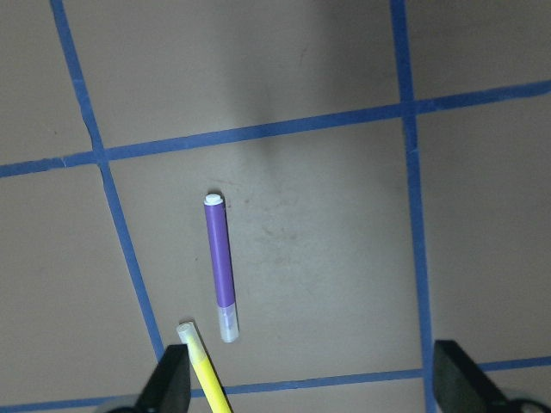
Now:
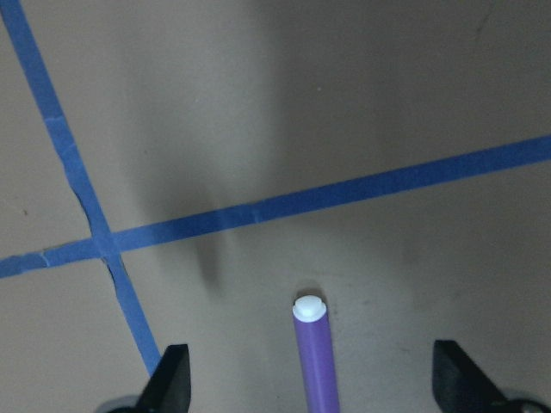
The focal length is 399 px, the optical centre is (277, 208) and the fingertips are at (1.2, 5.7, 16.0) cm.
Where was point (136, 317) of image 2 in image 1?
[114, 201]
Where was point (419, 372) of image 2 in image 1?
[276, 247]
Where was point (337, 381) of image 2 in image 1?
[231, 253]
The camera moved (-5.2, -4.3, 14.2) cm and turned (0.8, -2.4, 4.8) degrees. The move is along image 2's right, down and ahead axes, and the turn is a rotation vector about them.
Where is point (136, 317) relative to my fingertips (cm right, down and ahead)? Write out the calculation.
In image 1: (114, 201)
Lens distortion: small
With the camera's turn undone = (114, 201) rotated by (-0.8, 2.4, -4.8) degrees = (133, 219)
Parallax in y = 219 − 317 = -98 px
Pixels from centre = 219 − 208 = 11 px
Depth = (focal length × move down − pixels from centre × move ahead) ÷ parallax = (399 × (-4.3) − 11 × 14.2) ÷ (-98) = (-1715.7 − 156.2) ÷ (-98) = -1871.9 ÷ (-98) = 19.1 cm
Right of the camera = (x − centre x) × depth ÷ focal length = (136 − 277) × 19.1 ÷ 399 = -6.7 cm
Down from the camera = (y − centre y) × depth ÷ focal length = (317 − 208) × 19.1 ÷ 399 = 5.2 cm
Offset = (right, down, depth) − fingertips = (-6.7, 5.2, 19.1) − (1.2, 5.7, 16.0) = (-7.9, -0.5, 3.1) cm
If I closed now, would that point be between the fingertips? no
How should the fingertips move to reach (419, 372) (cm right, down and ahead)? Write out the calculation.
In image 1: (276, 247)
Lens distortion: small
With the camera's turn undone = (276, 247) rotated by (-0.8, 2.4, -4.8) degrees = (296, 252)
Parallax in x = 296 − 419 = -123 px
Pixels from centre = 296 − 277 = 19 px
Depth = (focal length × move right − pixels from centre × move ahead) ÷ parallax = (399 × (-5.2) − 19 × 14.2) ÷ (-123) = (-2074.8 − 269.8) ÷ (-123) = -2344.6 ÷ (-123) = 19.1 cm
Right of the camera = (x − centre x) × depth ÷ focal length = (419 − 277) × 19.1 ÷ 399 = 6.8 cm
Down from the camera = (y − centre y) × depth ÷ focal length = (372 − 208) × 19.1 ÷ 399 = 7.9 cm
Offset = (right, down, depth) − fingertips = (6.8, 7.9, 19.1) − (1.2, 5.7, 16.0) = (5.6, 2.2, 3.1) cm
If I closed now, would that point be between the fingertips? no
